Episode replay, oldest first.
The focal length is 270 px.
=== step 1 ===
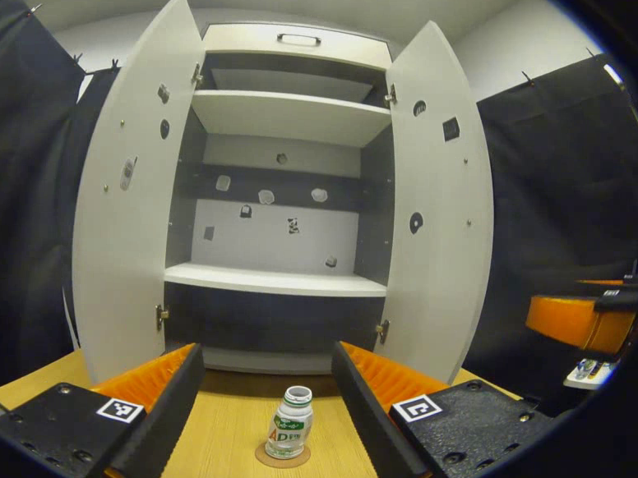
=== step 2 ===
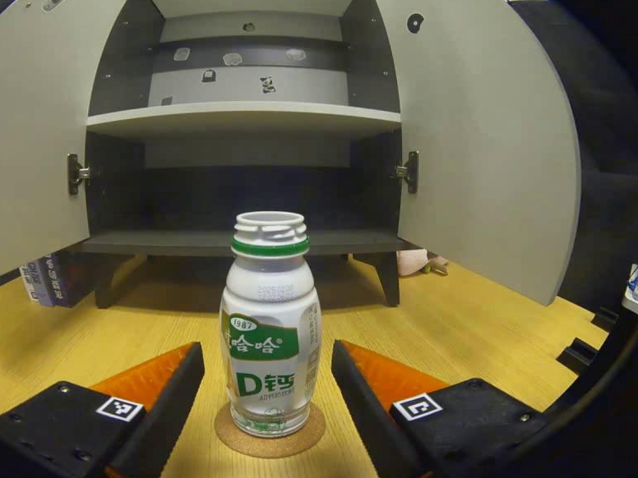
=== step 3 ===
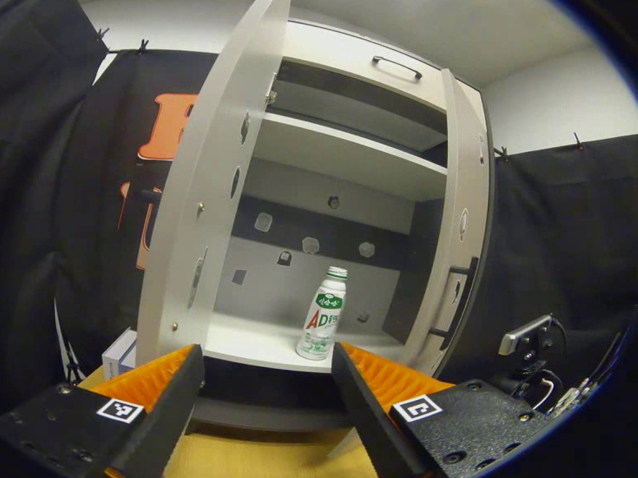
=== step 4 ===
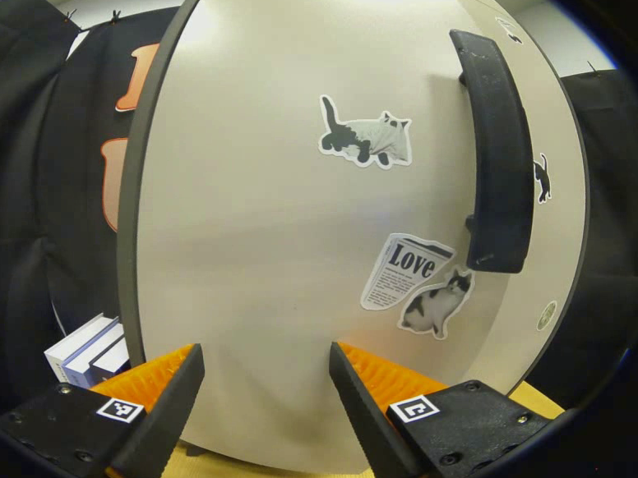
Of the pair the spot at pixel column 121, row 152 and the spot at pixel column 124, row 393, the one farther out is the spot at pixel column 121, row 152.
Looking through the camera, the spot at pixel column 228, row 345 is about seventeen centimetres away.
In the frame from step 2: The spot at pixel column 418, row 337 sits thirty-two centimetres from the camera.
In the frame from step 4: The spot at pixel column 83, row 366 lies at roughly seventeen centimetres from the camera.
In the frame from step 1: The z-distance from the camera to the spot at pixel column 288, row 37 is forty-eight centimetres.
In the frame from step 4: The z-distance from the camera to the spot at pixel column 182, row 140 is fifteen centimetres.
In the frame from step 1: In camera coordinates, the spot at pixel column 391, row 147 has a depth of fifty-six centimetres.
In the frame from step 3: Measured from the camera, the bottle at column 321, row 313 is forty-three centimetres away.
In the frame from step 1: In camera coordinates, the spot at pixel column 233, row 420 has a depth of thirty-nine centimetres.
